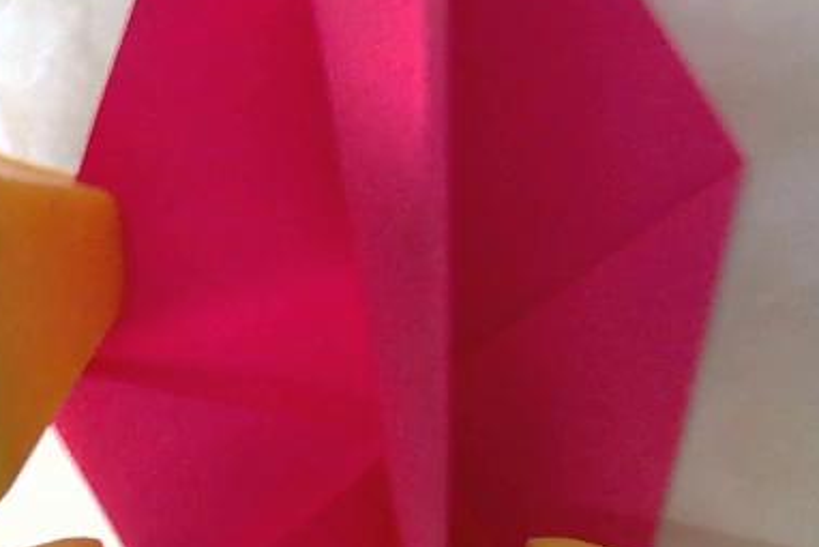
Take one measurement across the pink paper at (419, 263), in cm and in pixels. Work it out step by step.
Real span ≈ 7.4 cm
Edges: (116, 193), (701, 329)
Apparent span = √((701 − 116)² + (329 − 193)²) = 601 px
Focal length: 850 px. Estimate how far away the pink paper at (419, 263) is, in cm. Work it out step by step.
Distance from the camera = focal length × real span / apparent span = 850 × 7.4 / 601 = 10.5 cm
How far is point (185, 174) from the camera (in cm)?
11.2
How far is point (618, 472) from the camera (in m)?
0.093
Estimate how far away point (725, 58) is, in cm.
8.6
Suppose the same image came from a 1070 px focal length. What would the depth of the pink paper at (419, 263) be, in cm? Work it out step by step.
Distance from the camera = focal length × real span / apparent span = 1070 × 7.4 / 601 = 13.2 cm
